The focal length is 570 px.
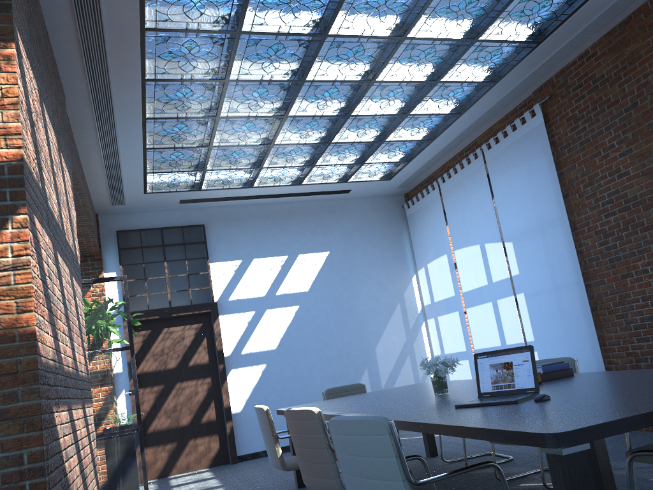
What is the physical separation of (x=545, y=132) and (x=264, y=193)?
13.9 ft

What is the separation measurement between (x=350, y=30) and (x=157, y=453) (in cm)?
636

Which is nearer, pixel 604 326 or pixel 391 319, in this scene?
pixel 604 326

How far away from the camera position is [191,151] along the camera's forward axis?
6.96m

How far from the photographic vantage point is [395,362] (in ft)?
31.3

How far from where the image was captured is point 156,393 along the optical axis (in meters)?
8.39

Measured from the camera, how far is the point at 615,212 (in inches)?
231

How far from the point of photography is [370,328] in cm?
954

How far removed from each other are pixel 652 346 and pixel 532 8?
11.3 ft

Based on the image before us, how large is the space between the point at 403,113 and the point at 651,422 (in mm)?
5443

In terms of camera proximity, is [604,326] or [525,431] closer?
[525,431]

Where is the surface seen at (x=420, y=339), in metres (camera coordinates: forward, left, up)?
(9.77, -1.63, -1.24)

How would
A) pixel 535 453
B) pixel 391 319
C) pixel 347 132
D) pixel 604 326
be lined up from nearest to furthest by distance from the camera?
pixel 535 453 → pixel 604 326 → pixel 347 132 → pixel 391 319

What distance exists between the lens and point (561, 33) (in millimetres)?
5603

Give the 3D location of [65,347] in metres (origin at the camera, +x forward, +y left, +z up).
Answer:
(3.46, 1.60, -0.49)

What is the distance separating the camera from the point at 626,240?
5759mm

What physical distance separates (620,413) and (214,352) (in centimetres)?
727

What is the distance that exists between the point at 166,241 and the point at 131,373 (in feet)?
11.0

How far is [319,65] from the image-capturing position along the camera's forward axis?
18.0 feet

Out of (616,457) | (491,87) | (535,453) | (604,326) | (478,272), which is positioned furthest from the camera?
(478,272)

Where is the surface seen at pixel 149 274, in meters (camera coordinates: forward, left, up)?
(8.63, 2.70, -0.11)

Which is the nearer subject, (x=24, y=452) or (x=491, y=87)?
(x=24, y=452)

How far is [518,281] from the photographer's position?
7341 millimetres
